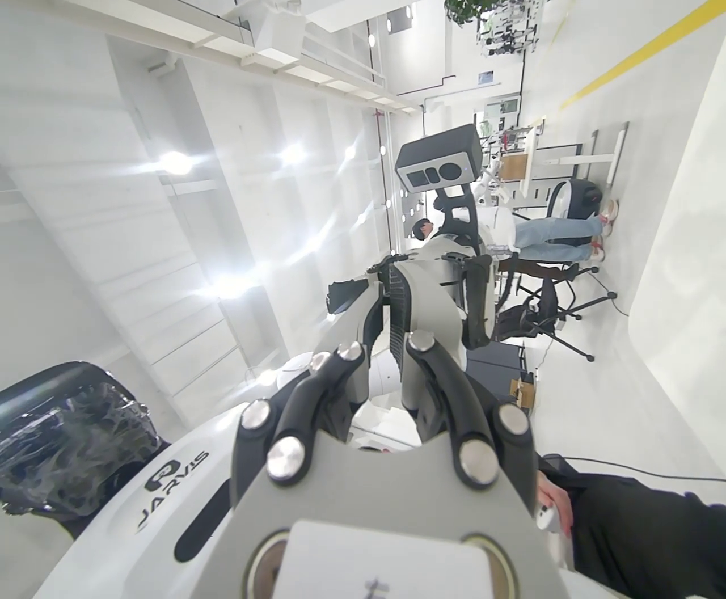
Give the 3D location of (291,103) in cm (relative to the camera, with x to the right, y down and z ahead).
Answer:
(-155.7, -294.1, 419.8)

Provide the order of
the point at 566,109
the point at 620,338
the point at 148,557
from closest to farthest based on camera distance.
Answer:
1. the point at 148,557
2. the point at 620,338
3. the point at 566,109

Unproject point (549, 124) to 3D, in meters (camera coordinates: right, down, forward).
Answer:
(2.676, -2.526, 4.100)

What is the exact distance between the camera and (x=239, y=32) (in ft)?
11.314

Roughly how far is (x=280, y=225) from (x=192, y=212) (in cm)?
114.9

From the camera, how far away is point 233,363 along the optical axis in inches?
147.10

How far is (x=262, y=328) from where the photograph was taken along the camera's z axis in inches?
165.29

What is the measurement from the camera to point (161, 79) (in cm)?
314.0

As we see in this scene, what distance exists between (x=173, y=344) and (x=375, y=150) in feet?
19.220

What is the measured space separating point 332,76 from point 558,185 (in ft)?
14.079

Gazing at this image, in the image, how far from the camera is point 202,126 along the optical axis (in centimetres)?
320.3

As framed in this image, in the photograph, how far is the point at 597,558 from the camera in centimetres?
58.0

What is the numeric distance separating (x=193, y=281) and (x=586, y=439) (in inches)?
179.29

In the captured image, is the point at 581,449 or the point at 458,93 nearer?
the point at 581,449

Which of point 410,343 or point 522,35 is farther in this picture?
point 522,35

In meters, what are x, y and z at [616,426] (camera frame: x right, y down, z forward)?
(1.596, 1.008, 1.741)

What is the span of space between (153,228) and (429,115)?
6.322 meters

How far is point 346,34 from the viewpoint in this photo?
513.7 centimetres

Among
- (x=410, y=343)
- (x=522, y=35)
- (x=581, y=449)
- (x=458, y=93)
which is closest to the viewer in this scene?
(x=410, y=343)

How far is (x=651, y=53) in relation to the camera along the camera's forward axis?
1653 mm

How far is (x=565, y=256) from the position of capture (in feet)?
7.711

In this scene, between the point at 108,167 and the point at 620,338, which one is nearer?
the point at 620,338

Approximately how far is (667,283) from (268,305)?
4.257 meters
